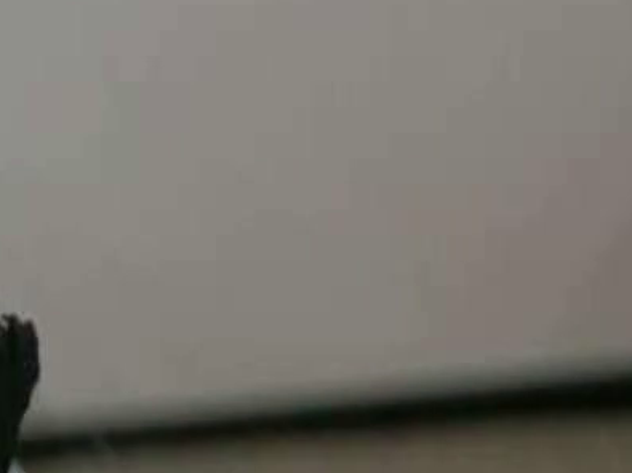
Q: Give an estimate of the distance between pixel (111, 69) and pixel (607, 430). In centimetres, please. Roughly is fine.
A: 73
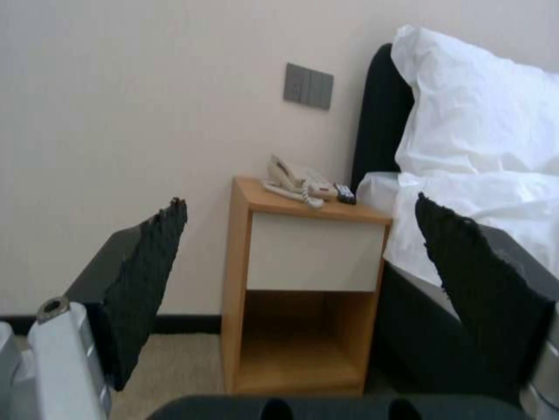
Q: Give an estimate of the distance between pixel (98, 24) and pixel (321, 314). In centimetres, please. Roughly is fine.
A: 102
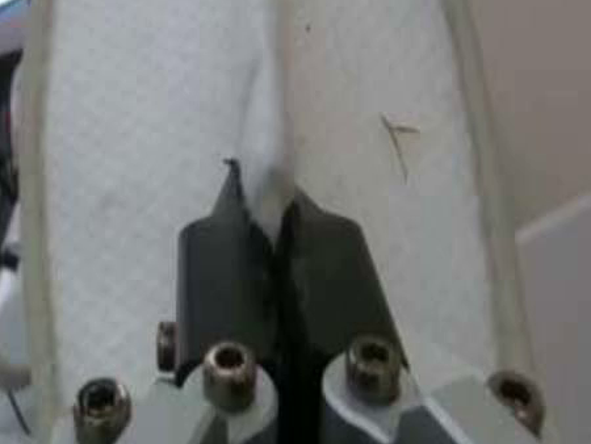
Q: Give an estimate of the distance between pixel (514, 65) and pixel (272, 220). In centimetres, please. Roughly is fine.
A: 120
